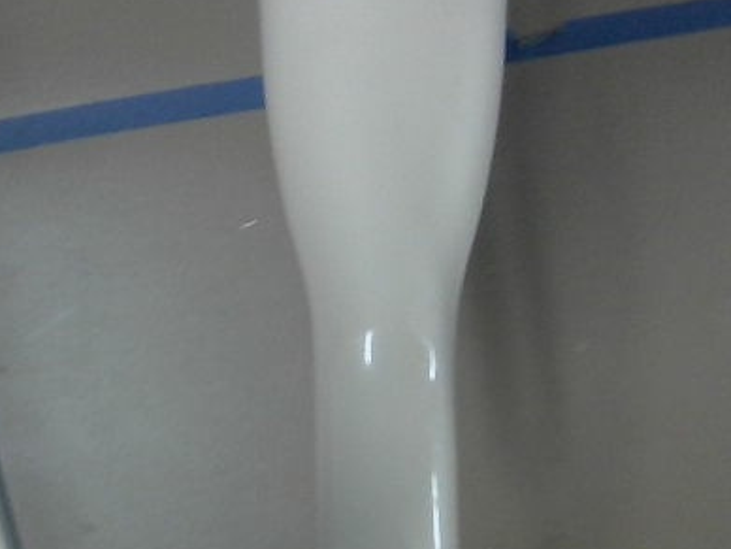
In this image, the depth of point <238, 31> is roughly 11 inches.
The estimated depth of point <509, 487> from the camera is 12 inches.
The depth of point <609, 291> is 12 inches.
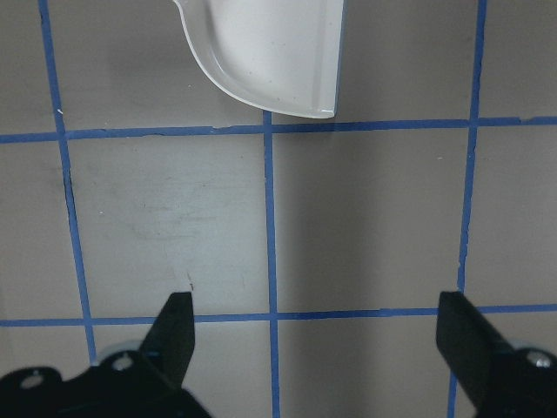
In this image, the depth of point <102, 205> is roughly 19 inches.
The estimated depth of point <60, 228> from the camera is 19 inches.
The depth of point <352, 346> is 20 inches.
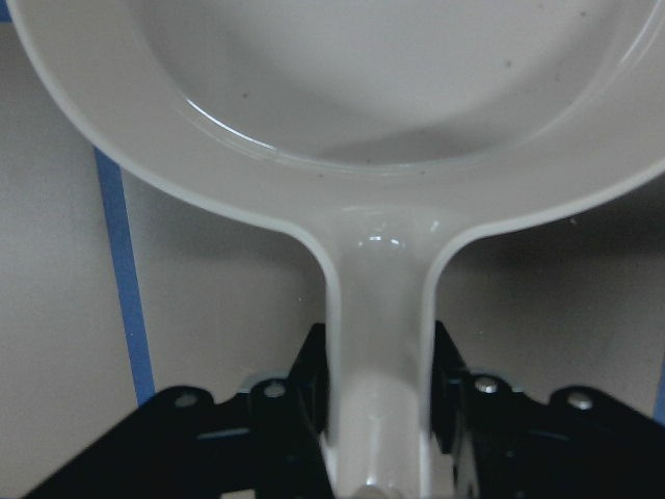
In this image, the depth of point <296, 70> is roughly 7 inches.
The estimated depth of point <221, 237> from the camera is 8 inches.
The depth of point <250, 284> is 8 inches.
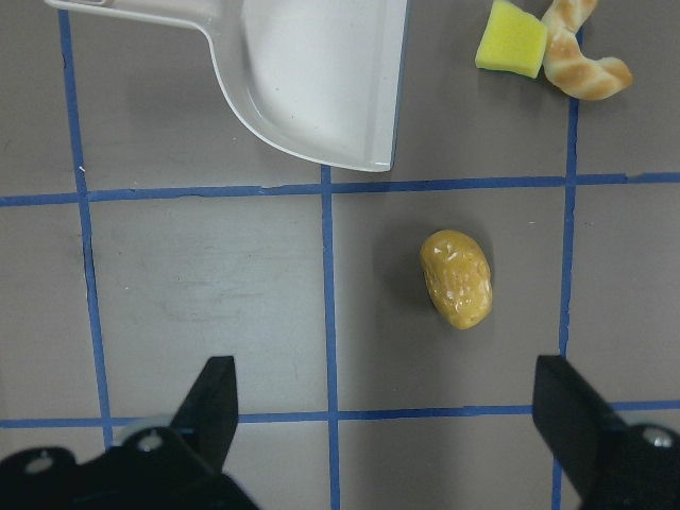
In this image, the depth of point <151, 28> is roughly 19 inches.
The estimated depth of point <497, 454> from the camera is 20 inches.
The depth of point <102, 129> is 19 inches.
